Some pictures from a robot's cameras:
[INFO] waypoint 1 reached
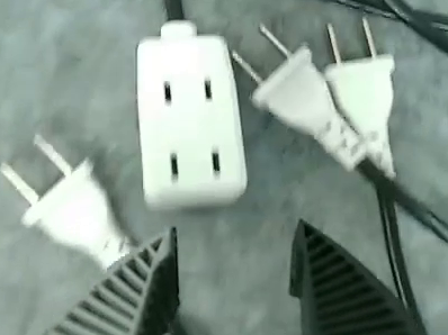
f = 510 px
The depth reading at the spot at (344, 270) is 4.0 inches.
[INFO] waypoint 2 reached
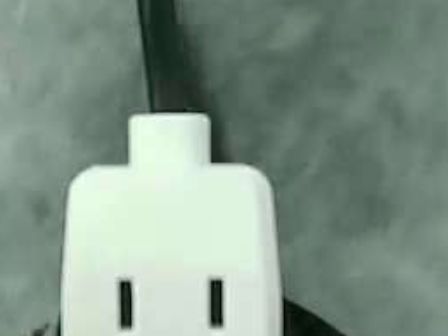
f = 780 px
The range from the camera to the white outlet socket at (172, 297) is 3.9 inches.
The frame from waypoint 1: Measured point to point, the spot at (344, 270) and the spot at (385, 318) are 0.6 inches apart.
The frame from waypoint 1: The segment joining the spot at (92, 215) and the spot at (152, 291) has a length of 2.2 inches.
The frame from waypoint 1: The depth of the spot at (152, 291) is 3.9 inches.
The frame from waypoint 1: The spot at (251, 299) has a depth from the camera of 6.2 inches.
